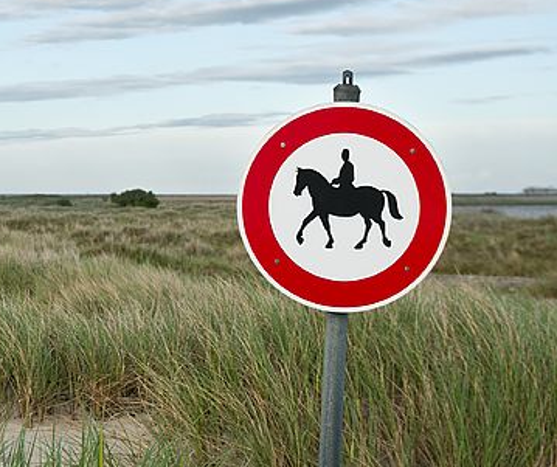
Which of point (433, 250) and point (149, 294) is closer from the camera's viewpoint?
point (433, 250)

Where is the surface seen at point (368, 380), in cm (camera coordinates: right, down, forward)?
(45, 74, 512)

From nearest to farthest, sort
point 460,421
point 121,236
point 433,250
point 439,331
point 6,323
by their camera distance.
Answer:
point 433,250 < point 460,421 < point 439,331 < point 6,323 < point 121,236

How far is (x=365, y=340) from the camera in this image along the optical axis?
5.51 m

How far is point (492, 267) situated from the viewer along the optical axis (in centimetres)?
2550

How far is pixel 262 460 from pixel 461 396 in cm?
97

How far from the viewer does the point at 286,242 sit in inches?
142

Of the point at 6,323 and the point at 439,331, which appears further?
the point at 6,323

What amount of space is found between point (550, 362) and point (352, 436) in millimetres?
1390

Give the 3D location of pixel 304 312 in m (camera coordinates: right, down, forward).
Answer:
(0.16, 0.48, 6.10)

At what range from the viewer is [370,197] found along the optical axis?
351 centimetres

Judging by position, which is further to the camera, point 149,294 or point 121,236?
point 121,236

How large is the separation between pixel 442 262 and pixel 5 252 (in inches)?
537

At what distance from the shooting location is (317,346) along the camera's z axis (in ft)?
18.2

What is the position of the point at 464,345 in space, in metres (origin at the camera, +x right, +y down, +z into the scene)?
(1.00, 0.61, 5.53)

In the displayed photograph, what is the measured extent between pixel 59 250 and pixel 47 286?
868cm

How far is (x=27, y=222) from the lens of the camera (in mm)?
41634

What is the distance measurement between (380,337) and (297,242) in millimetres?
2058

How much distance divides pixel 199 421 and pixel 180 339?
1.61 meters

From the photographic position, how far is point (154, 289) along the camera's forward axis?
30.5ft

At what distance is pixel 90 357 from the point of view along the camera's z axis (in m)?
6.38

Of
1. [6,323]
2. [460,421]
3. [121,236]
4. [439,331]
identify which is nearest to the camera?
[460,421]

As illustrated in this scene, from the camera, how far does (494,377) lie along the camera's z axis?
195 inches
